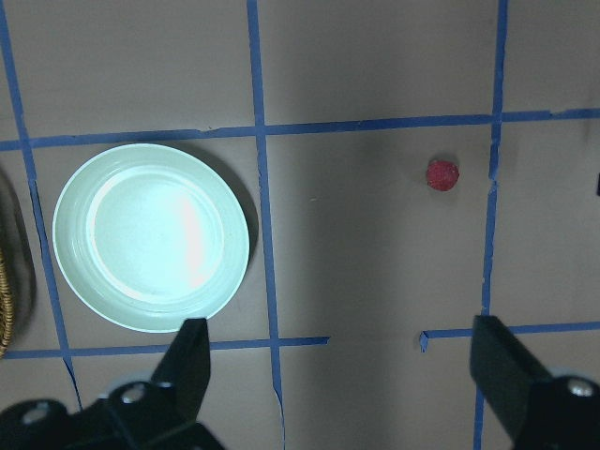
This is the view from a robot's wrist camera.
[request] Say whether the point at <328, 387> sits closer to the lens than the point at <570, 84> does. Answer in JSON.
[reply] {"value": false}
[request] What is the distance between the camera and the point at <294, 87> in cm? Roughly is fine. Answer in JSON.
[reply] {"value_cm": 43}
[request] Please tell me the depth of the point at <232, 201> as seen from the camera. I need it in cm. Roughly is fine. Answer in JSON.
[reply] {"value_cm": 45}
